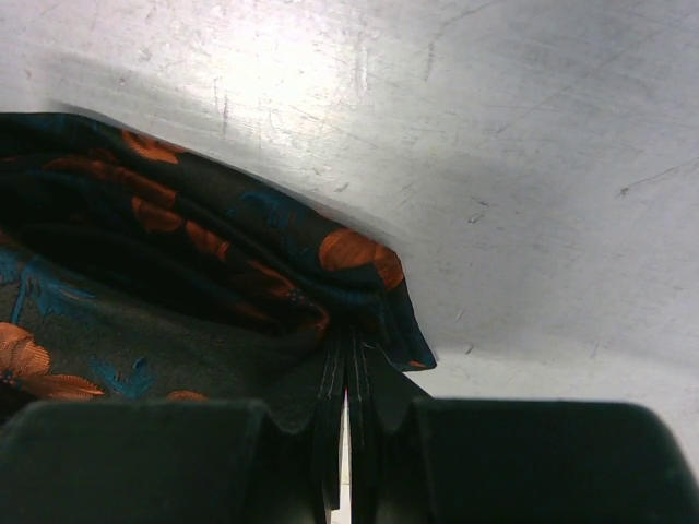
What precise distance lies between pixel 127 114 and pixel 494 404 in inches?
4.78

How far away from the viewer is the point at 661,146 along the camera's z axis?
0.097 m

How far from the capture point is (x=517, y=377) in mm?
151

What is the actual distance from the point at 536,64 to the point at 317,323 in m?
0.085

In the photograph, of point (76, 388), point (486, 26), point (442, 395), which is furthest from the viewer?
point (442, 395)

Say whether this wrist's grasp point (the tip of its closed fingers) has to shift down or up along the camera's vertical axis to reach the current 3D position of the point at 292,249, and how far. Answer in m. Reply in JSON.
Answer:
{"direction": "up", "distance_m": 0.022}

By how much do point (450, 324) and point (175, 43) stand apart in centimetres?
11.2

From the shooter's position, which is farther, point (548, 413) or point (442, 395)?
point (442, 395)

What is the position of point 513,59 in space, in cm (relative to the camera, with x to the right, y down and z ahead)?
(3.6, -4.4, 9.2)

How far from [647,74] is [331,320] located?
0.319 ft

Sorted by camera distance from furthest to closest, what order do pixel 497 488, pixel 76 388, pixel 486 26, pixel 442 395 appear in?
1. pixel 442 395
2. pixel 76 388
3. pixel 486 26
4. pixel 497 488

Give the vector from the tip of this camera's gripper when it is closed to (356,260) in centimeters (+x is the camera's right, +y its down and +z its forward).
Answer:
(0.6, -1.9, -2.5)

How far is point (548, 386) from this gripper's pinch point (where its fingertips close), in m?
0.079

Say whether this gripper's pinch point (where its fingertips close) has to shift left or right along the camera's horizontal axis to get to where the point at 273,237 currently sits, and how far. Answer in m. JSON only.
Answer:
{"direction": "left", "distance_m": 0.018}

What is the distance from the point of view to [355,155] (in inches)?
4.41

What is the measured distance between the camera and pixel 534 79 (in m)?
0.094

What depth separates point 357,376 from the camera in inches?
3.69

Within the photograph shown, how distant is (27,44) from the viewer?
10.9 centimetres

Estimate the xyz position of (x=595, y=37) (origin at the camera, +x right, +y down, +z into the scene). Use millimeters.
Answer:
(51, -46, 87)

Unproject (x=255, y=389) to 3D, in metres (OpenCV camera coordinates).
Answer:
(-0.024, 0.033, 0.112)

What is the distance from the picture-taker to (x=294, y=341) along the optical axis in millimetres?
119

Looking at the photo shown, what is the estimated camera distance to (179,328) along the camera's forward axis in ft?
0.367

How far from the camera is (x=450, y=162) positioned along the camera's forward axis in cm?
10.9

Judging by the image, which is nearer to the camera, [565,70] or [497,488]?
[497,488]

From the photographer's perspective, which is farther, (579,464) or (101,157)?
(101,157)

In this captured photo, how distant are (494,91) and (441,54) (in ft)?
0.048

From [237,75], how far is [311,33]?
0.022m
